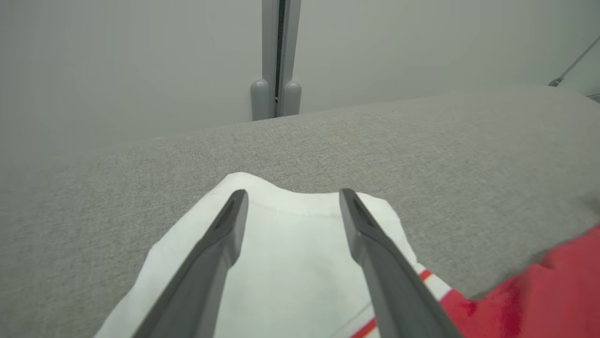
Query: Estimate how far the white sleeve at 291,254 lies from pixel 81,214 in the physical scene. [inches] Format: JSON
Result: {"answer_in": 4.9}
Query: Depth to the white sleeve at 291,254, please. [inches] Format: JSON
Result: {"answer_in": 4.8}
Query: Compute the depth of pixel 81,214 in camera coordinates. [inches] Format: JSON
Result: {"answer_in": 5.1}
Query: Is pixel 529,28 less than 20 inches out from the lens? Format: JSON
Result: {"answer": false}
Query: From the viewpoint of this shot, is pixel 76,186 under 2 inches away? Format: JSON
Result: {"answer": false}
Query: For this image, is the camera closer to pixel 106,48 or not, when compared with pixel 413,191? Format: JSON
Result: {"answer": false}
